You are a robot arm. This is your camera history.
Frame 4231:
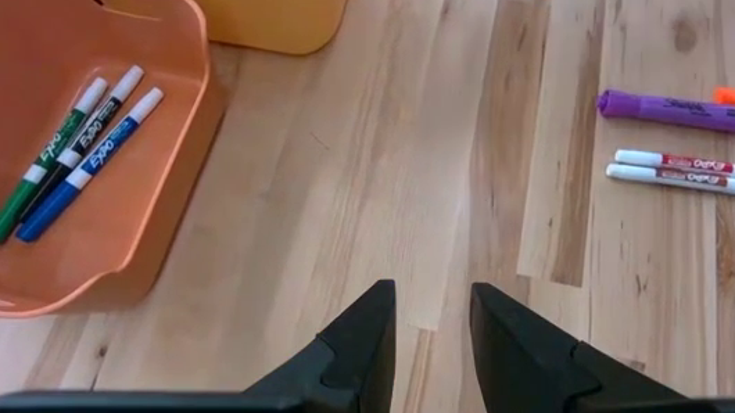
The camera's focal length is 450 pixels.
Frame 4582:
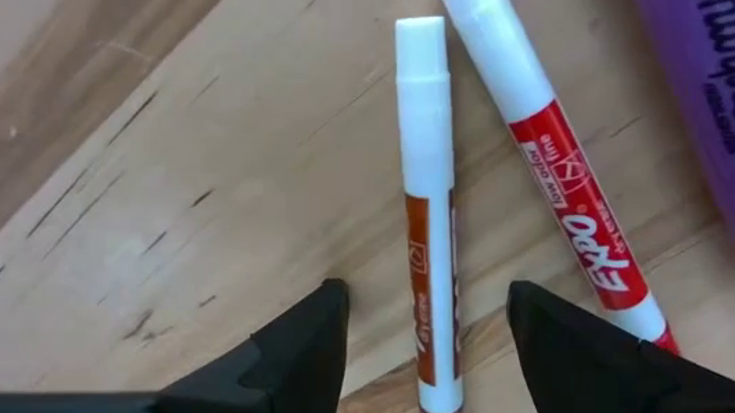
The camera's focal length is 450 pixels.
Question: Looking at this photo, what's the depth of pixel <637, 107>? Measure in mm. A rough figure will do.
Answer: About 72 mm.

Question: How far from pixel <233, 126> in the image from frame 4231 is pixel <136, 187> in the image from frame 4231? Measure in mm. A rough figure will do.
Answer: About 80 mm.

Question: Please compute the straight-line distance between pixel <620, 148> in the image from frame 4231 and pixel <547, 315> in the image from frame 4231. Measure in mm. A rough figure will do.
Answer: About 138 mm.

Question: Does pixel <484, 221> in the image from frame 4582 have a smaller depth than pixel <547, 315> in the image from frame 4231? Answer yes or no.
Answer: Yes.

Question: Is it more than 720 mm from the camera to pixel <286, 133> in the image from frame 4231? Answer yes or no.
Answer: No.

